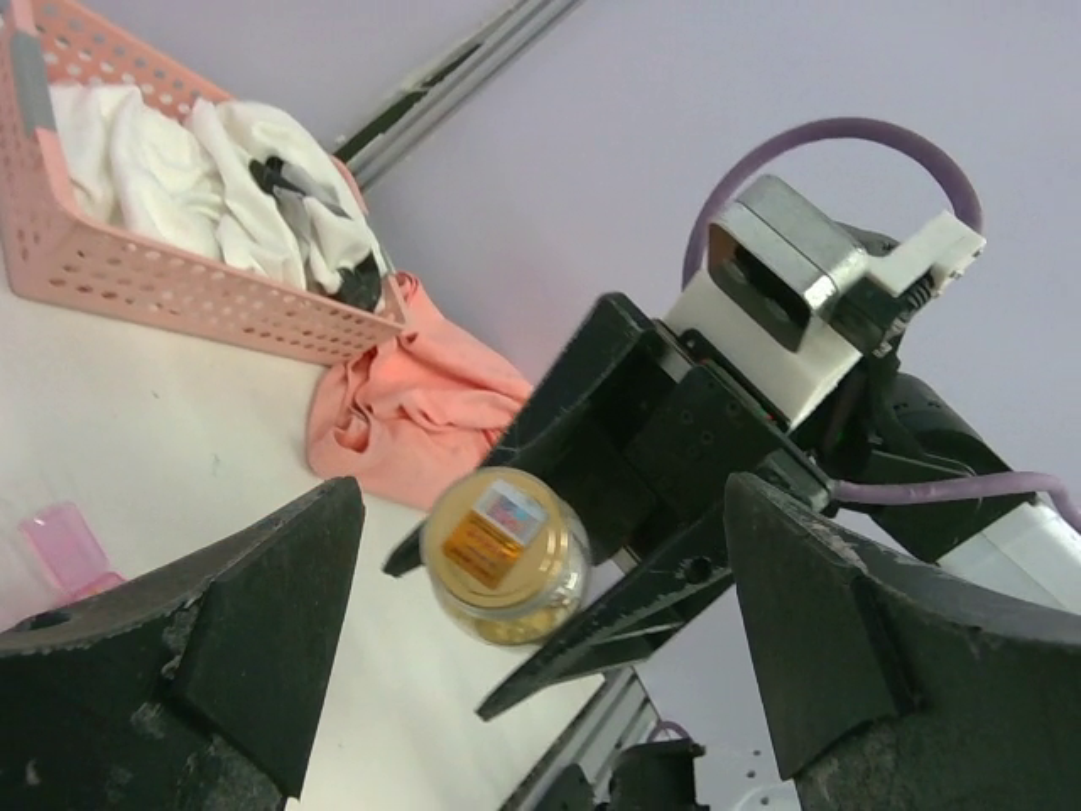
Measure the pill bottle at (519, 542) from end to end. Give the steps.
True size ~ 4.5 cm
Endpoints: (448, 614), (561, 500)
Apparent size = sqrt((561 - 448)**2 + (614 - 500)**2) = 161 px
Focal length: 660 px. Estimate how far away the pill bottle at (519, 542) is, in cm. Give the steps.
Distance from the camera = focal length * true size / apparent size = 660 * 4.5 / 161 = 18.4 cm
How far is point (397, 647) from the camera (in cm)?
49.5
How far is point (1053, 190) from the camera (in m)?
0.61
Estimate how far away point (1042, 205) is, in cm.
61.7
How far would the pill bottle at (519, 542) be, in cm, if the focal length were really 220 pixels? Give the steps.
Distance from the camera = focal length * true size / apparent size = 220 * 4.5 / 161 = 6.1 cm
